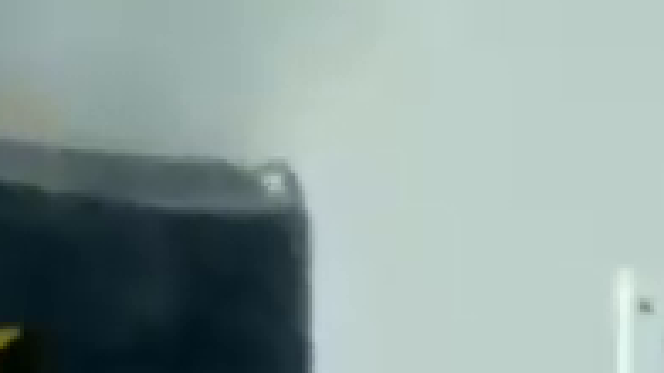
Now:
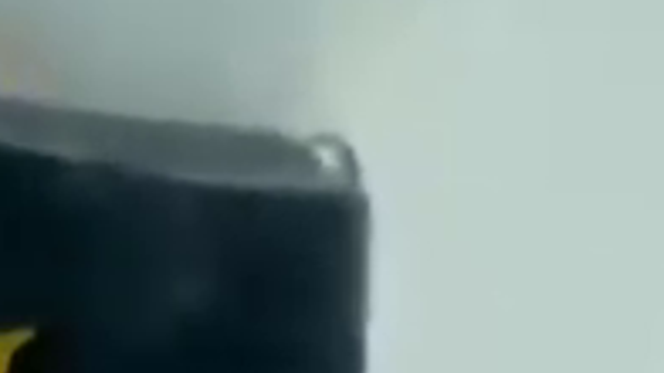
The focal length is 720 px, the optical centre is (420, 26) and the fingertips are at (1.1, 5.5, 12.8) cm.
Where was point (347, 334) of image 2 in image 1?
[296, 338]
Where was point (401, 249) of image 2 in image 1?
[344, 262]
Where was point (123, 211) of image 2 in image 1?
[93, 235]
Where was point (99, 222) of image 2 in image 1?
[73, 245]
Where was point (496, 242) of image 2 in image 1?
[428, 254]
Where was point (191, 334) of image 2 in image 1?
[157, 342]
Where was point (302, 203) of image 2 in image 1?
[251, 224]
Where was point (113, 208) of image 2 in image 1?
[84, 232]
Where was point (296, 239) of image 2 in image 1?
[247, 255]
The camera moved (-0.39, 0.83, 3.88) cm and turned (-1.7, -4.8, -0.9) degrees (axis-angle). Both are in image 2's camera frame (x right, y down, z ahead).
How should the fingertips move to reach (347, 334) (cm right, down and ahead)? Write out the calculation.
In image 1: (296, 338)
Lens distortion: too large to triangulate
Depth ≈ 24.0 cm
Right of the camera ≈ -2.6 cm
Down from the camera ≈ 11.0 cm
Offset = (right, down, depth) − fingertips = (-2.6, 11.0, 24.0) − (1.1, 5.5, 12.8) = (-3.7, 5.5, 11.2) cm
Would closing now pinch that exact spot? no
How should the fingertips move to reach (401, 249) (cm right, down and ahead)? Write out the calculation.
In image 1: (344, 262)
Lens distortion: too large to triangulate
Depth ≈ 32.7 cm
Right of the camera ≈ -0.9 cm
Down from the camera ≈ 10.5 cm
Offset = (right, down, depth) − fingertips = (-0.9, 10.5, 32.7) − (1.1, 5.5, 12.8) = (-2.0, 5.0, 19.9) cm
Would closing now pinch that exact spot? no
